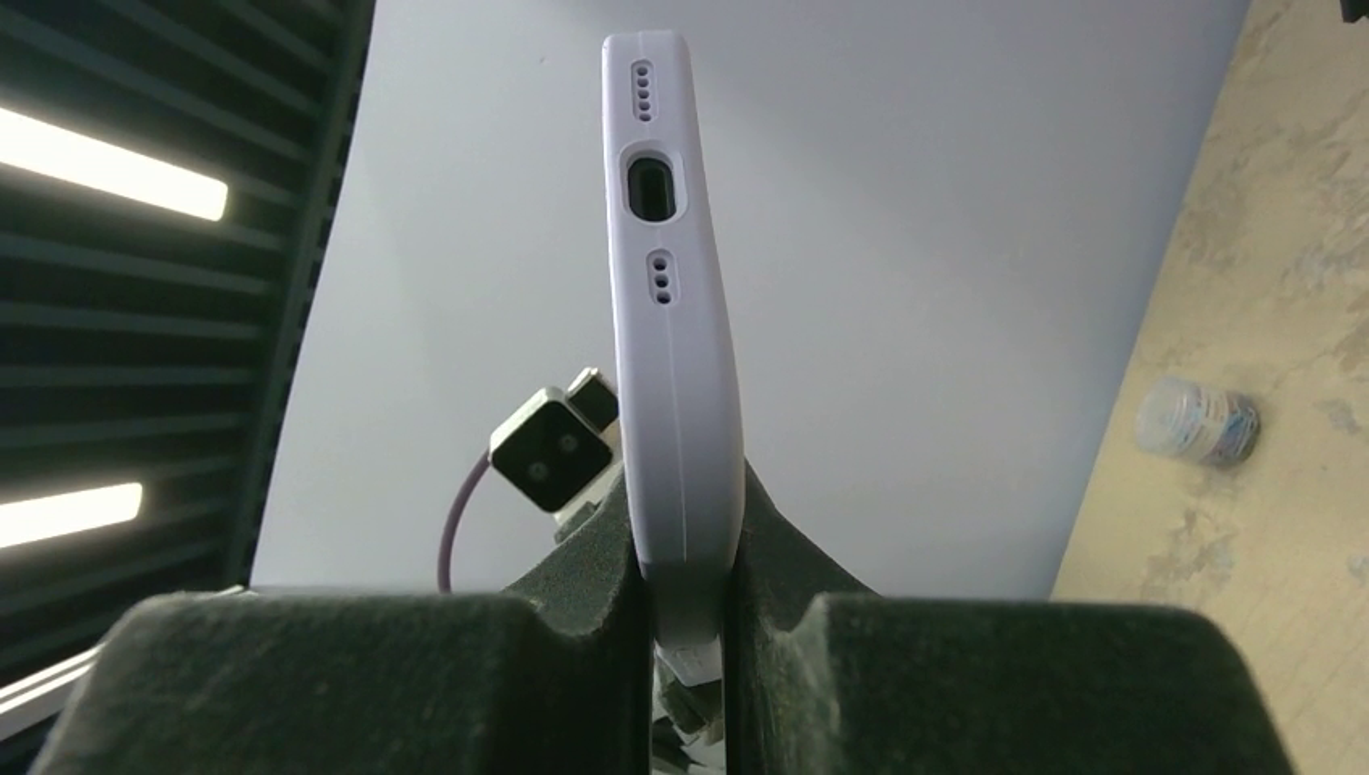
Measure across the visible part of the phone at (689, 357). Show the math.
True span ≈ 1.3 cm
Endpoints: (617, 362), (733, 354)
Span in the image = √((733 − 617)² + (362 − 354)²) = 116 px
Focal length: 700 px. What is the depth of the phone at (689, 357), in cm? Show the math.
Distance from the camera = focal length × true span ÷ span in the image = 700 × 1.3 ÷ 116 = 7.8 cm
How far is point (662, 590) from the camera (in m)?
0.079
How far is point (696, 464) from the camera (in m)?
0.075
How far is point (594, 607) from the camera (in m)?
0.073
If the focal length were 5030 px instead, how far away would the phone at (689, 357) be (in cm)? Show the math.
Distance from the camera = focal length × true span ÷ span in the image = 5030 × 1.3 ÷ 116 = 56.4 cm
